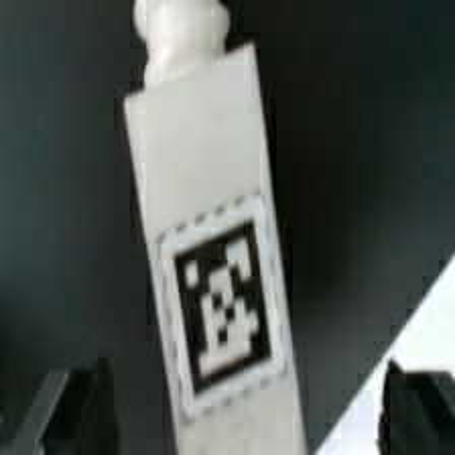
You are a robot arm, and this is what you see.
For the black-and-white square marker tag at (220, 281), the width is 1.0 in.
